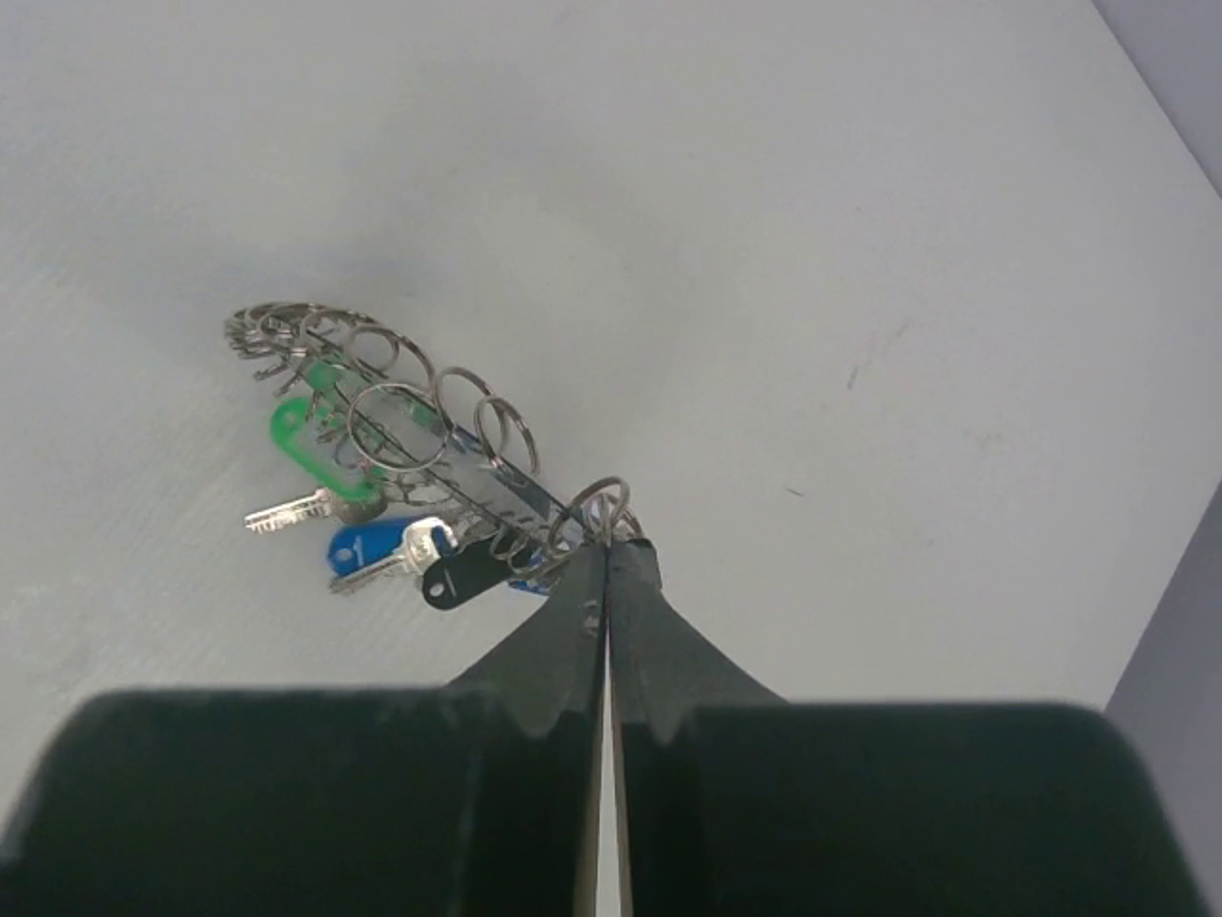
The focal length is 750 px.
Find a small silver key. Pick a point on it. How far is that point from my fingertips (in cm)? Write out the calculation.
Where the fingertips would meet: at (606, 556), depth ≈ 14.9 cm
Small silver key: at (319, 505), depth ≈ 29.2 cm
Ahead = object depth − fingertip depth = 29.2 − 14.9 = 14.3 cm
Right of the fingertips ≈ -11.4 cm
Down from the fingertips ≈ -0.3 cm
Distance = √(ahead² + right² + down²) = √(14.3² + (-11.4)² + (-0.3)²) = 18.3 cm
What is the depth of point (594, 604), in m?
0.107
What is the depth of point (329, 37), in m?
0.284
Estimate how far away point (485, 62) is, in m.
0.306
